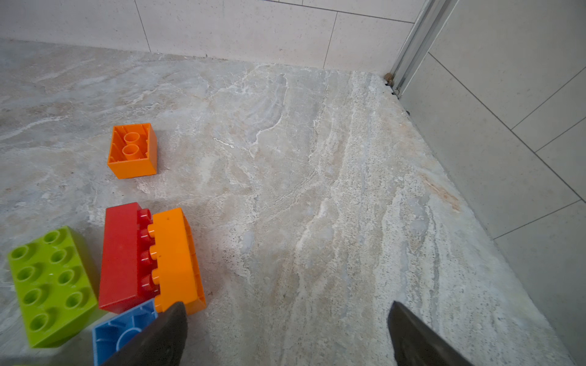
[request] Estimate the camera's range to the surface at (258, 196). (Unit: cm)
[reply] 20.9
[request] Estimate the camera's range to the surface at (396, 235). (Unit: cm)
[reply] 20.4
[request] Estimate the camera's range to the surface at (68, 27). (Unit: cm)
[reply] 30.5
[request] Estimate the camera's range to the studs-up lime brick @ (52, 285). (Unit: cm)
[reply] 12.3
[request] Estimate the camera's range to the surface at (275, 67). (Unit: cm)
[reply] 36.8
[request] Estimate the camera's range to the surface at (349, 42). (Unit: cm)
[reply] 38.5
